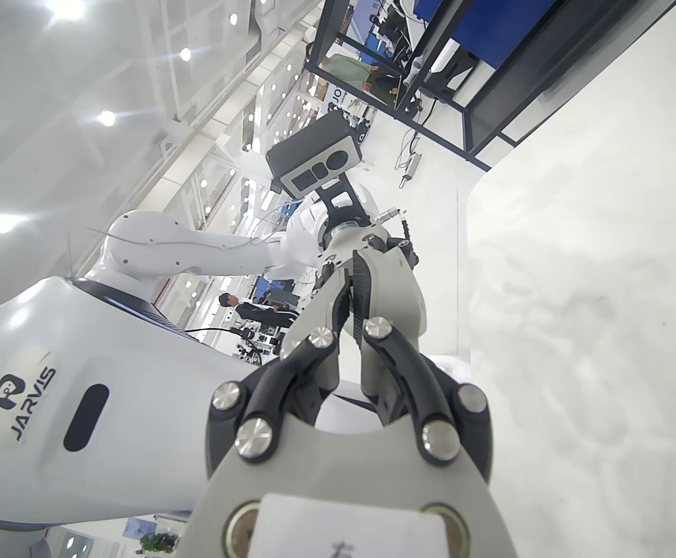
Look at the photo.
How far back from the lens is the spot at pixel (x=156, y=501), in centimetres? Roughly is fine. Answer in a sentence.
Seen from the camera, the spot at pixel (x=156, y=501) lies at a depth of 28 cm.

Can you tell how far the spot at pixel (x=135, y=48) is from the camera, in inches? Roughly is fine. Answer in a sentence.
The spot at pixel (x=135, y=48) appears at a camera distance of 118 in.

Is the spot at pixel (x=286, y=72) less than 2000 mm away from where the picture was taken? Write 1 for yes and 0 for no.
0

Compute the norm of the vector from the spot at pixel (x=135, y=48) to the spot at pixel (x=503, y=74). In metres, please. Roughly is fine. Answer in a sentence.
The spot at pixel (x=503, y=74) lies at a distance from the spot at pixel (x=135, y=48) of about 4.56 m.

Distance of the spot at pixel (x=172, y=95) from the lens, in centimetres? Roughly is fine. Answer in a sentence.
The spot at pixel (x=172, y=95) is at a depth of 400 cm.

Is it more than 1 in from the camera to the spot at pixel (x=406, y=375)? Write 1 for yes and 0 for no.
1

